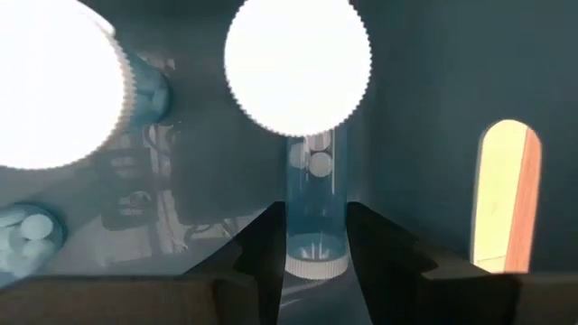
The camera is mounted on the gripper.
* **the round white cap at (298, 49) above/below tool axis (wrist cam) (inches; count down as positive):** -2.2
